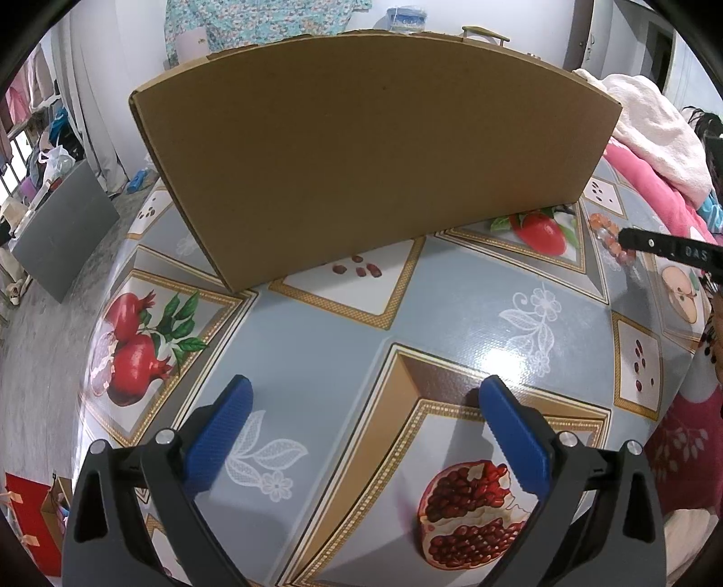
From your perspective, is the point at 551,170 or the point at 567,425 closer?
the point at 567,425

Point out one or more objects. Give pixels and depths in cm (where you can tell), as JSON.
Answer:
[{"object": "grey panel", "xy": [63, 226]}, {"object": "tablecloth", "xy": [316, 343], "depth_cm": 12.5}, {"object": "box", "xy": [375, 154], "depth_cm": 9.9}, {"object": "bracelet", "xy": [603, 226]}]

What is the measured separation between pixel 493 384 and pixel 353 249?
0.096 metres

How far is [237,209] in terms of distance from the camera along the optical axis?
98 millimetres

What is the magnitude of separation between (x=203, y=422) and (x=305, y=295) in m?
0.082

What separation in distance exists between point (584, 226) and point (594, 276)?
58 mm

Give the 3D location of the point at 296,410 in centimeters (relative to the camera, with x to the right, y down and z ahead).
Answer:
(-2.7, 4.4, 10.9)

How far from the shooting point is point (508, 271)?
0.479 ft

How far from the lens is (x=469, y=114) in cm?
9.1

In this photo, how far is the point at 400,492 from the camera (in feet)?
0.299

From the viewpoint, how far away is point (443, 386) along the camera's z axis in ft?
0.371

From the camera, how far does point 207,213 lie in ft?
0.305

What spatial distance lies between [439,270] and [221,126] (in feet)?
0.406

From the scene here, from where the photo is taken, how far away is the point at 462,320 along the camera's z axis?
0.130 metres

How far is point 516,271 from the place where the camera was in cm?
14.6

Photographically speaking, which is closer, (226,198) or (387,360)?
(226,198)

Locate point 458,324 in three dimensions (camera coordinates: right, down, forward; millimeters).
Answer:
(47, 10, 129)
